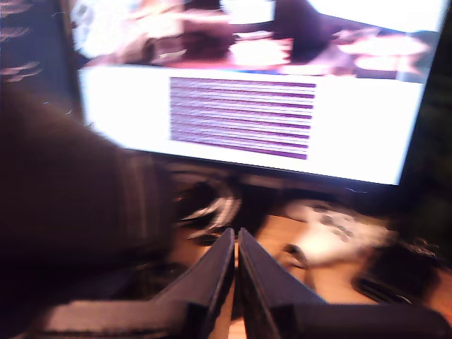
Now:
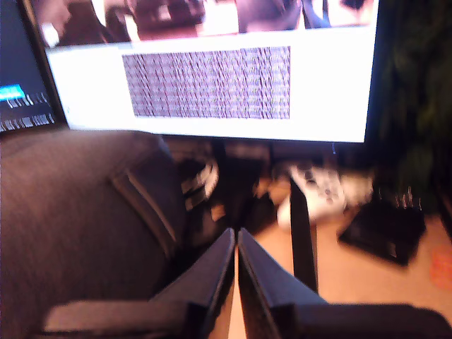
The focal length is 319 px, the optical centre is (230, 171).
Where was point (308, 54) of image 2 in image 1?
[336, 94]
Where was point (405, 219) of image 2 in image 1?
[419, 267]
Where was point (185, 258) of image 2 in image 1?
hidden
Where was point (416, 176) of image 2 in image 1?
[432, 224]
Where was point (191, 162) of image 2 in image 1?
[206, 188]
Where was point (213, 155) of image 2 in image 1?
[227, 182]
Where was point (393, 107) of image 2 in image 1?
[414, 154]
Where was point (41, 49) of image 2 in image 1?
[76, 63]
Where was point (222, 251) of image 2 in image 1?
on the gripper
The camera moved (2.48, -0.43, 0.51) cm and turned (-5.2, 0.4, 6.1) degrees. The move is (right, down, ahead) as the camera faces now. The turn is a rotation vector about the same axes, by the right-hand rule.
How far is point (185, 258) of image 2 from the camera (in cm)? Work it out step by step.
Same point in image 1: hidden, so can't triangulate
Depth by eye ≈ 45.3 cm
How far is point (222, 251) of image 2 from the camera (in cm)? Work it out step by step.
Same point in image 1: it moves with the camera, so can't triangulate
Depth by eye ≈ 10.7 cm
